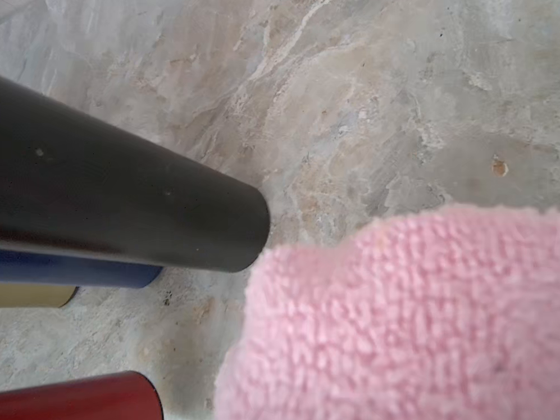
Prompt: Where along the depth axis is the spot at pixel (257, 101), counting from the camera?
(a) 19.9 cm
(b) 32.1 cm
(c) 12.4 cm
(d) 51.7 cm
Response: b

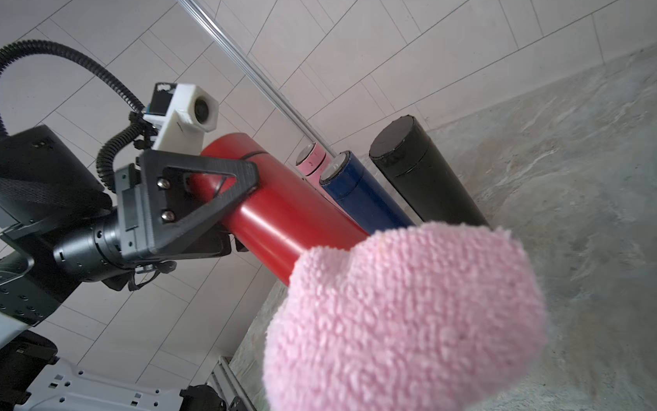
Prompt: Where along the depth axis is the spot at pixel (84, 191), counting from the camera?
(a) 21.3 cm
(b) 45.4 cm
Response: a

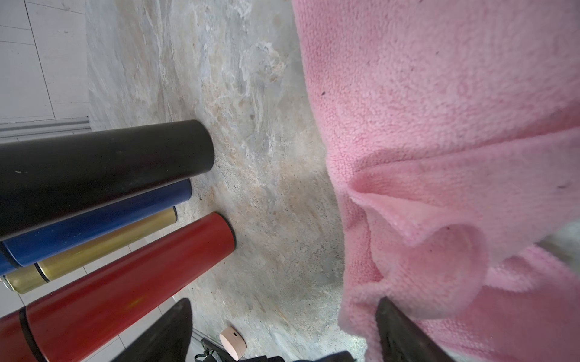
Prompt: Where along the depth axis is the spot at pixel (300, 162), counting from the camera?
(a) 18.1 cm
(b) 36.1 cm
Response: a

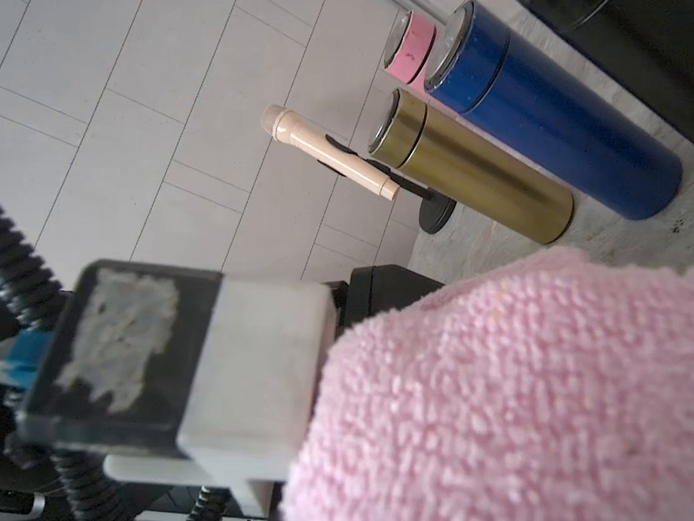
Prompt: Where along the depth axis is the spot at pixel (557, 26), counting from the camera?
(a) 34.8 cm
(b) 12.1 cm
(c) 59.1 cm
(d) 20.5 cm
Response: d

